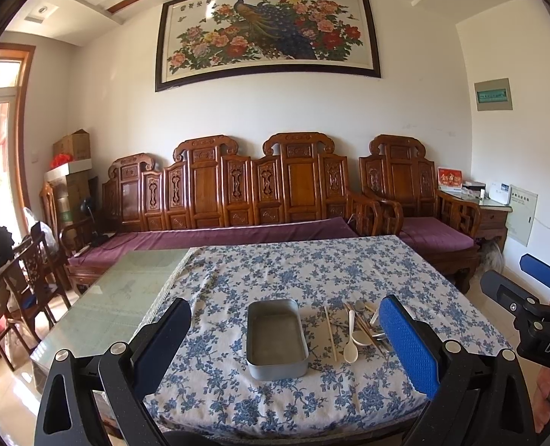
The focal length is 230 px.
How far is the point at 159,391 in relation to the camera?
341mm

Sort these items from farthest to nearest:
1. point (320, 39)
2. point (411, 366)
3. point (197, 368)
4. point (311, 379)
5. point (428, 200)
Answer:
1. point (428, 200)
2. point (320, 39)
3. point (197, 368)
4. point (311, 379)
5. point (411, 366)

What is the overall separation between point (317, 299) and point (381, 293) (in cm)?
20.0

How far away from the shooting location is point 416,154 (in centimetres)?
159.3

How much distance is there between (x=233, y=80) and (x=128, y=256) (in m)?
1.42

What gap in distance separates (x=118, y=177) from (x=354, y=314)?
2.07 metres

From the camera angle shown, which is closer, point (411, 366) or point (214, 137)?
point (411, 366)

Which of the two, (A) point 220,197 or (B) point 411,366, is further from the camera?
(A) point 220,197

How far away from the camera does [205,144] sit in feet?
5.37

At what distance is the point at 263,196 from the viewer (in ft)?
5.49

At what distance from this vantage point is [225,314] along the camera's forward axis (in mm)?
599

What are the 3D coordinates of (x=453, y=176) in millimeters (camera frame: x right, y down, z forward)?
(1545, -427, 1562)

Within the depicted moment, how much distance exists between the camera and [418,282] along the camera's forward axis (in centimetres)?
65.1

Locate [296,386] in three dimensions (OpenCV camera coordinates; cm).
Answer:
(3.9, 31.7, 36.9)

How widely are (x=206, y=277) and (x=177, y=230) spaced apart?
99.8 cm

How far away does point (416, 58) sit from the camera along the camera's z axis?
137.1 cm

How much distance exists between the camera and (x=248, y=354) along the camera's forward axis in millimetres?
426

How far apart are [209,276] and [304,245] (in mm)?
436

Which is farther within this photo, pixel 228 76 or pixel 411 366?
pixel 228 76

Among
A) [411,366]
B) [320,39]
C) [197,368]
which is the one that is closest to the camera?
[411,366]

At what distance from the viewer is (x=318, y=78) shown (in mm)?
1506

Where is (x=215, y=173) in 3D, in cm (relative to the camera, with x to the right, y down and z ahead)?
(-44.3, -37.1, 166.9)

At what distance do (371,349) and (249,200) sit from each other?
1382 mm
